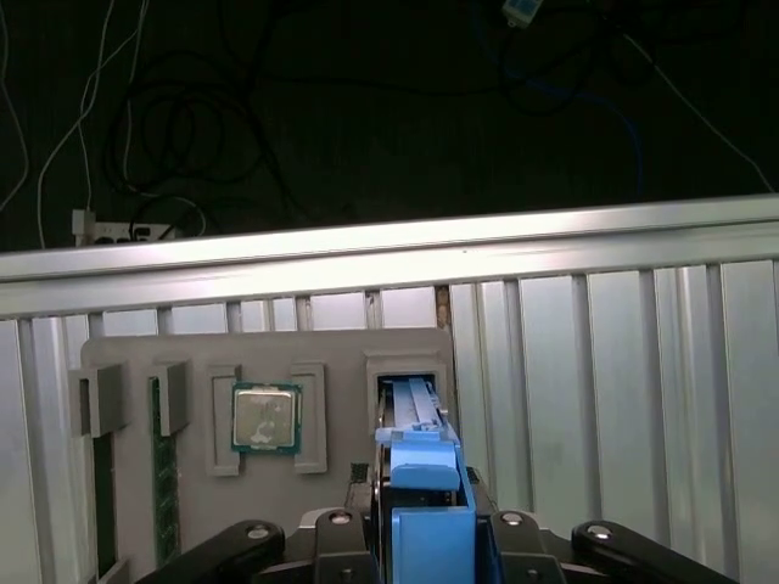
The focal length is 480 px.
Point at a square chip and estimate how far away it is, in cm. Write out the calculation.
Pixel: (265, 419)
Edge pixels: (265, 452), (267, 384)
Apparent span = sqrt((267 - 265)**2 + (452 - 384)**2) = 68 px
Physical span ~ 3.7 cm
Distance = focal length * physical span / apparent span = 480 * 3.7 / 68 = 26.1 cm
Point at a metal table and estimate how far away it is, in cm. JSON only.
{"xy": [584, 366], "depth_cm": 28.2}
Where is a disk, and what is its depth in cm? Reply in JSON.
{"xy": [425, 469], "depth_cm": 12.9}
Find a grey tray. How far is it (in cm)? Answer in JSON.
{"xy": [329, 346], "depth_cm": 26.8}
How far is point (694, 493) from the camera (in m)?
0.284
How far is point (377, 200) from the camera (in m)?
1.113
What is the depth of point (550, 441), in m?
0.282
